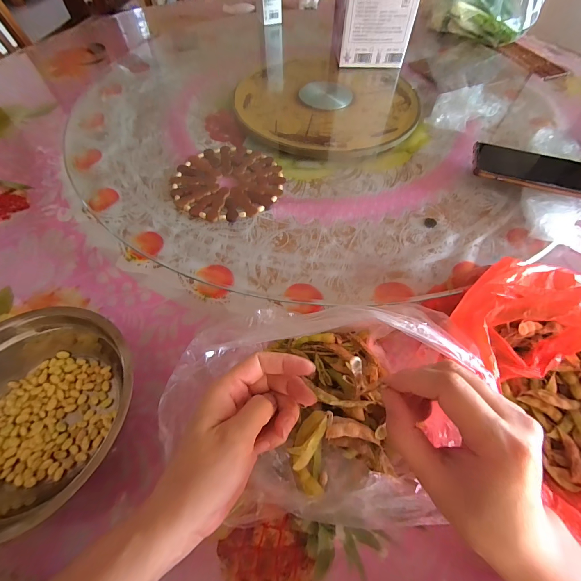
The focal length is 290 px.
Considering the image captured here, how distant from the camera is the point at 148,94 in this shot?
0.548 meters

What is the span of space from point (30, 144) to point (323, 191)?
1.591 feet

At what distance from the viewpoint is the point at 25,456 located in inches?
10.36

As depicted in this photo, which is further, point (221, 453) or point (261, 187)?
point (261, 187)

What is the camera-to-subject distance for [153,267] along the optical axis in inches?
14.24

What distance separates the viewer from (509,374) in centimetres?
26.0

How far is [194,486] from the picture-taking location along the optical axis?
0.569 feet

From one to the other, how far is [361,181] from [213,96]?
0.351 meters

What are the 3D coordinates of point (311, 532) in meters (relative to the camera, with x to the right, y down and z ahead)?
(0.018, 0.191, 0.240)

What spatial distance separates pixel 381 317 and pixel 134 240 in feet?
1.043

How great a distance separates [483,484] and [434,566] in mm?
141

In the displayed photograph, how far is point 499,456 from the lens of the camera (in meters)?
0.142

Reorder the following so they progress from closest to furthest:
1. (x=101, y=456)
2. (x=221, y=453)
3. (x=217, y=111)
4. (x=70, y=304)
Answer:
(x=221, y=453), (x=101, y=456), (x=70, y=304), (x=217, y=111)

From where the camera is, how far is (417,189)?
0.418 metres

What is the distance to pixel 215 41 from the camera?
65.7 centimetres

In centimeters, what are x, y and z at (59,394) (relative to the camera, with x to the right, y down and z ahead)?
(-21.5, 9.6, 28.5)

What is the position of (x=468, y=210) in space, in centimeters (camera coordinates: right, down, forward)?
(25.2, -11.5, 40.3)

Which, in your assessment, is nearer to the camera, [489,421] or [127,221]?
[489,421]

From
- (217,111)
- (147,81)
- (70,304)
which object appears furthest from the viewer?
(147,81)

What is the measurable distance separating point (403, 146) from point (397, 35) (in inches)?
9.51

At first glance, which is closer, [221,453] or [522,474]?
[522,474]

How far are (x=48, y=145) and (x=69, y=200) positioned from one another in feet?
0.574

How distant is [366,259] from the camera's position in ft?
1.197
